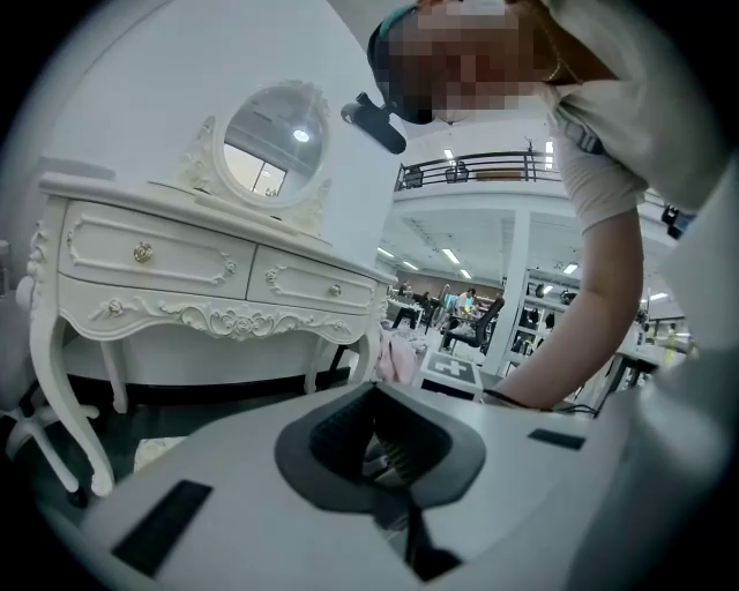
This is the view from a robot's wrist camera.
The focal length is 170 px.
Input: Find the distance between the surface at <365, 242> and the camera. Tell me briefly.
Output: Roughly 105.9cm.
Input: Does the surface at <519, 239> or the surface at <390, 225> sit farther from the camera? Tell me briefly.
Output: The surface at <390, 225> is the more distant one.
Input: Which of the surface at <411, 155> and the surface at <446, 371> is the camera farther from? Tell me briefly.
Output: Probably the surface at <411, 155>.
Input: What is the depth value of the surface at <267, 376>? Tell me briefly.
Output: It's roughly 78.4cm from the lens.
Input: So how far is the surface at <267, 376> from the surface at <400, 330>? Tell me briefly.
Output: Roughly 79.2cm in a straight line.
